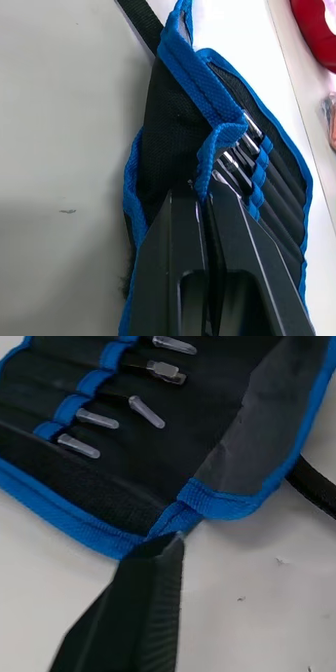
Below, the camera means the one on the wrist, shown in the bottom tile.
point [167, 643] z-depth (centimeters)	7.2
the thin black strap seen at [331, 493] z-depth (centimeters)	13.0
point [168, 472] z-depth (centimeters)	15.3
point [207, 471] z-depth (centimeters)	14.6
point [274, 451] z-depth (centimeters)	13.8
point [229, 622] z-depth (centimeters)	12.7
